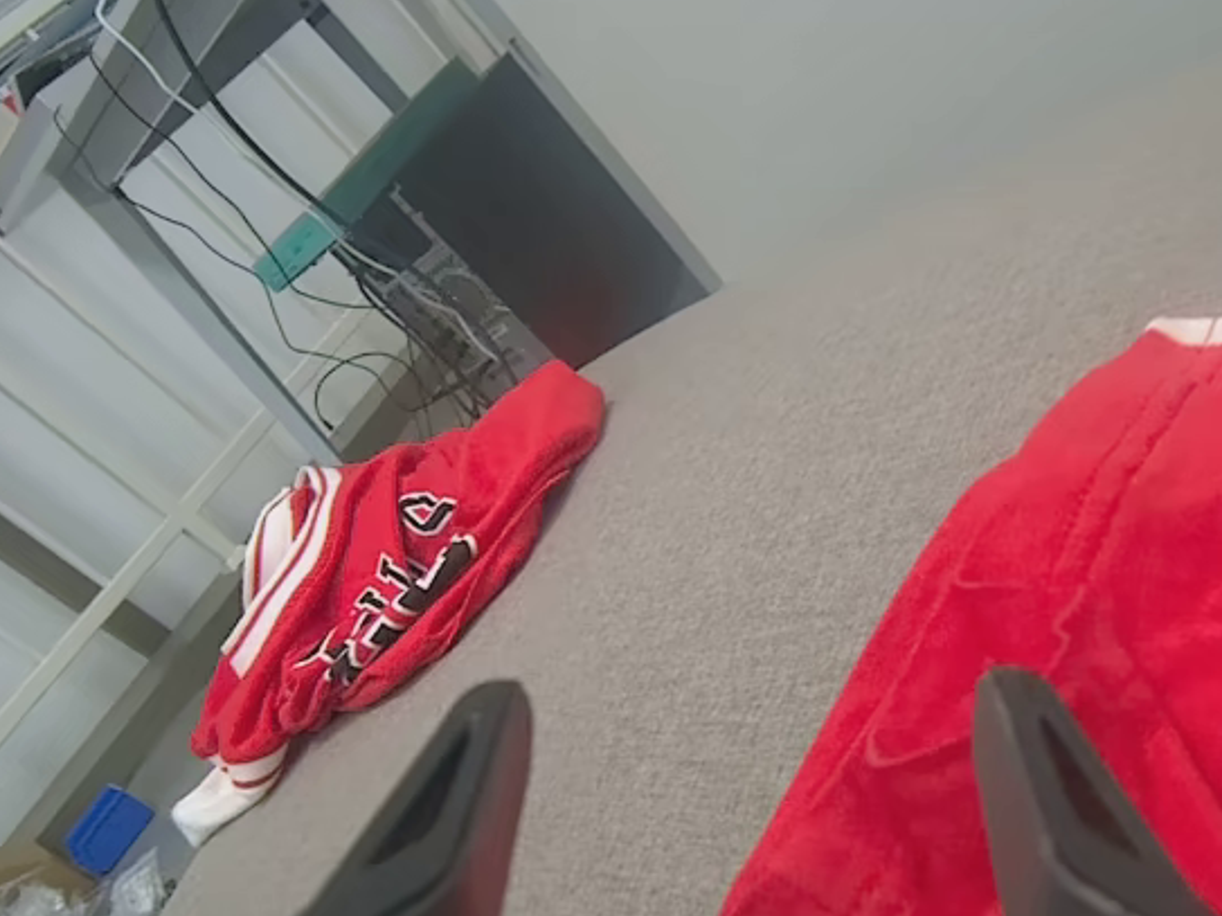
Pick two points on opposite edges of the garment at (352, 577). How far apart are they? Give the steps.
Real span ≈ 25.8 cm
Edges: (206, 695), (592, 385)
Span in pixels = √((592 − 206)² + (695 − 385)²) = 495 px
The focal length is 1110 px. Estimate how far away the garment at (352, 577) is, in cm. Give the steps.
Depth = focal length × real span / span in pixels = 1110 × 25.8 / 495 = 57.9 cm
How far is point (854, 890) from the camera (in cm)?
13.9
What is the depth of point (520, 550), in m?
0.47
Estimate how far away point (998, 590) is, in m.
0.16
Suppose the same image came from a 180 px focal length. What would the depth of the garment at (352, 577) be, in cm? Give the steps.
Depth = focal length × real span / span in pixels = 180 × 25.8 / 495 = 9.4 cm
